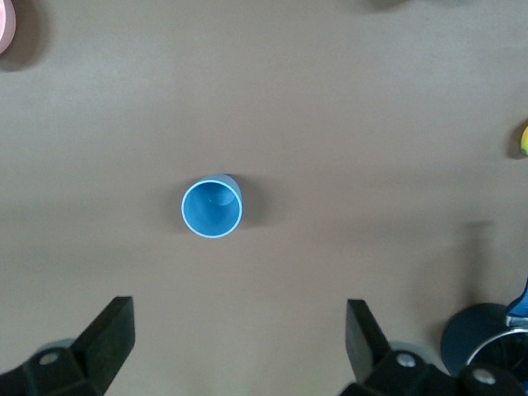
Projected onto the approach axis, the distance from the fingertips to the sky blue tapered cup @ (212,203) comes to 404mm.
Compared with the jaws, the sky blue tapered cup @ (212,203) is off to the left.
